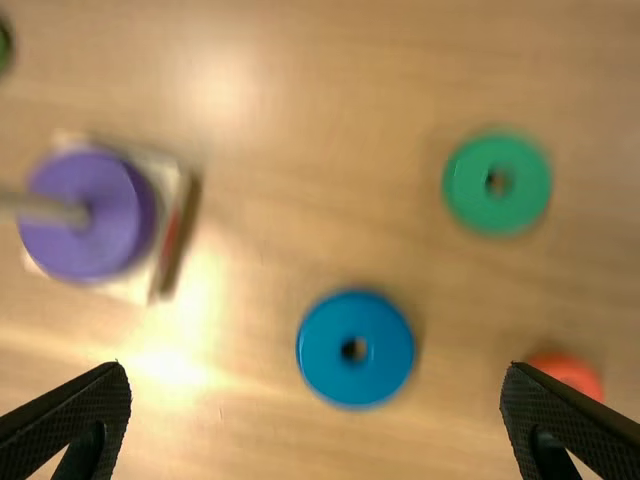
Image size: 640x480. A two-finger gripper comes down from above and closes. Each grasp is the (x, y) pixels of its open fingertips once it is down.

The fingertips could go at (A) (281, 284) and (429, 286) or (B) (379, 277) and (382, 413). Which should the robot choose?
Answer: B

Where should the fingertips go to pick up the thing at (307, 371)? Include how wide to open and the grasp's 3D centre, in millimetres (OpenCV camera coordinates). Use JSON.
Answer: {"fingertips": [[281, 343], [429, 346]], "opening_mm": 86, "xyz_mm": [24, 61, 227]}

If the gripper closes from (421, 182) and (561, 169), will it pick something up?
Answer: Yes

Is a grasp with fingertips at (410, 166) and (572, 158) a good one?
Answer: Yes

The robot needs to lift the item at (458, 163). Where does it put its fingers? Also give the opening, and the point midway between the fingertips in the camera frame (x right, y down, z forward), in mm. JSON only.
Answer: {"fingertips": [[464, 124], [518, 249]], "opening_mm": 78, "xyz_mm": [101, -31, 219]}

